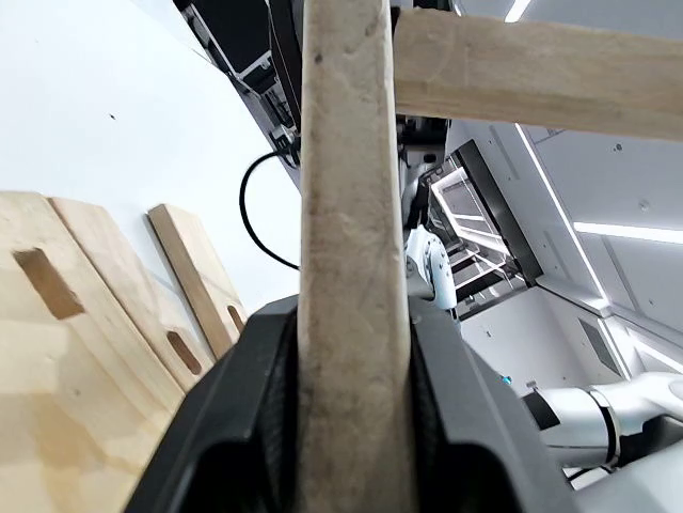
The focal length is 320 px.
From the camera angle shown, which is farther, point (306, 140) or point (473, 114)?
point (473, 114)

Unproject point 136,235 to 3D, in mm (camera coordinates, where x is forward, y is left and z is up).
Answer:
(242, 158, 33)

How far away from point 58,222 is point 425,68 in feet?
0.617

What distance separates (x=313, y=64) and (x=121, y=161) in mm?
260

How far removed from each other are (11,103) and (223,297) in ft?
0.592

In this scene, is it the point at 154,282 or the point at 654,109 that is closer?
the point at 654,109

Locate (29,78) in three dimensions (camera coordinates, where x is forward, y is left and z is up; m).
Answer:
(0.224, 0.227, 0.144)

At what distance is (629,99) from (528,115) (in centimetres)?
3.5

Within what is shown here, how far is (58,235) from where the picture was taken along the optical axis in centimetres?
16.0

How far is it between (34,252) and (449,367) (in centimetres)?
18.4

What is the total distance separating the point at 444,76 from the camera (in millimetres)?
122

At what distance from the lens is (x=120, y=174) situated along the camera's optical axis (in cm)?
26.0

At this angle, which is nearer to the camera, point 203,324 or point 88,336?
point 88,336

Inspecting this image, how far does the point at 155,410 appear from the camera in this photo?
0.517 feet

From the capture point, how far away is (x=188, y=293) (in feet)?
0.801

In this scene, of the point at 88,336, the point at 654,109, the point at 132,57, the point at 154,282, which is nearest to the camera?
the point at 654,109

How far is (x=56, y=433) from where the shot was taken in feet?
0.389

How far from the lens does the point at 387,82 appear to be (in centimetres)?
8.6

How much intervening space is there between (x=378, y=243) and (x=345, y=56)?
54mm

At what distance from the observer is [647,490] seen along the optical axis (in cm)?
20.4

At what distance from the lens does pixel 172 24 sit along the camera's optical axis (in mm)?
580

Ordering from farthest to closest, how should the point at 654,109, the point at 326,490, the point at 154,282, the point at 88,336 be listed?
the point at 154,282 → the point at 88,336 → the point at 654,109 → the point at 326,490

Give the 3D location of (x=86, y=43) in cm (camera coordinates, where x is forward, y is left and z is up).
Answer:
(31.1, 25.6, 23.2)
